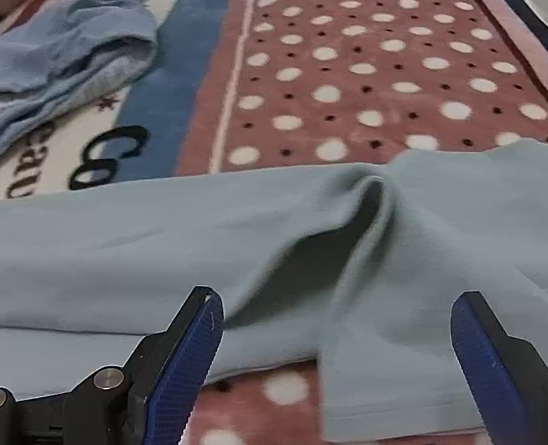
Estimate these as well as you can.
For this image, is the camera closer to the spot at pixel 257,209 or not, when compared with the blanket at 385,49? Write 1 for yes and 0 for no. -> 1
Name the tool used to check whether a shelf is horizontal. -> A spirit level
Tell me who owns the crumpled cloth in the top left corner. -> Can't tell from the photo
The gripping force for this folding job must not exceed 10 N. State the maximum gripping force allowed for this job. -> 10 N
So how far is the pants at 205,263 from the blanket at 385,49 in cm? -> 23.5 cm
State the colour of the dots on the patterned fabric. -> The dots are white.
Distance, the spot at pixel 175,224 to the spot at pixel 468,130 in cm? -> 19.1 cm
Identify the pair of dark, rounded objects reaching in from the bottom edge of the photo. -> Gripper fingers
